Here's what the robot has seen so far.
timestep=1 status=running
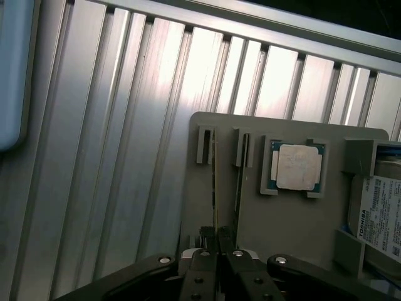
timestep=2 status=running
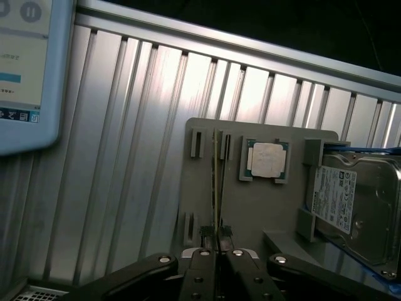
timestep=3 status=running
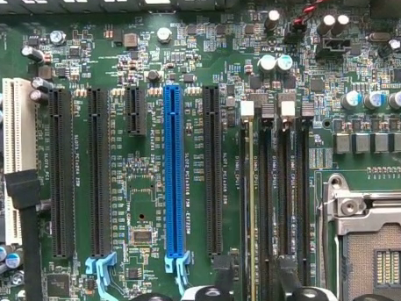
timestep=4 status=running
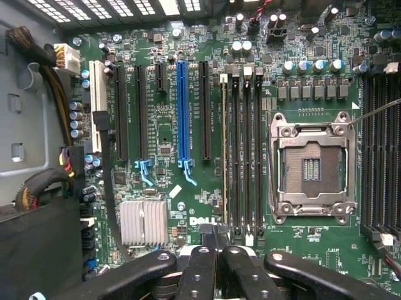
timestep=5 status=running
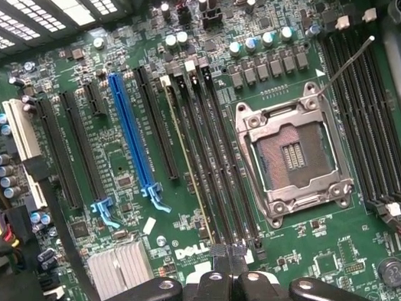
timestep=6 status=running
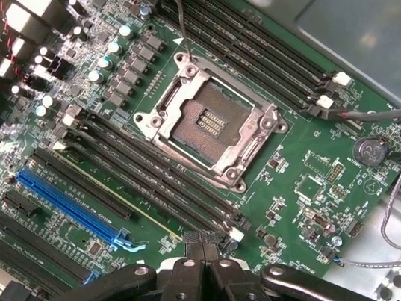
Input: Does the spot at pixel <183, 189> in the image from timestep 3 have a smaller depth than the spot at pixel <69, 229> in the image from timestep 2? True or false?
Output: True.
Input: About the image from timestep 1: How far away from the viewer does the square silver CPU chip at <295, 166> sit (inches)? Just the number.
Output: 9.3
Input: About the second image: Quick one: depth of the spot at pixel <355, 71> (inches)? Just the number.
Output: 13.2
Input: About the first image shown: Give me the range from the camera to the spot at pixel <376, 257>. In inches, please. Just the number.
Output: 8.1
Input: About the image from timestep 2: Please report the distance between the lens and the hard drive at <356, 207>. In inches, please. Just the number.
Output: 9.1
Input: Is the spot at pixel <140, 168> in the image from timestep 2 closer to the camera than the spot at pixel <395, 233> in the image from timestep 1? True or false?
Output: False.
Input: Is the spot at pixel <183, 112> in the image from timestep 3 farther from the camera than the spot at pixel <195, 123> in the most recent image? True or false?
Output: False.
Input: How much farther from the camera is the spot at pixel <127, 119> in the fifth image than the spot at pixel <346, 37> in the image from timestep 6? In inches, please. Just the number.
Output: 1.5
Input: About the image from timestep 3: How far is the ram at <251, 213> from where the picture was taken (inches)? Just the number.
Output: 7.2
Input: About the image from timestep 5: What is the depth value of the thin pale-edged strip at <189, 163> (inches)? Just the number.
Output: 8.7
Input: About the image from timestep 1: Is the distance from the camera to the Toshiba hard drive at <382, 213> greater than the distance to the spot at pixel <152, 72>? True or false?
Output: False.
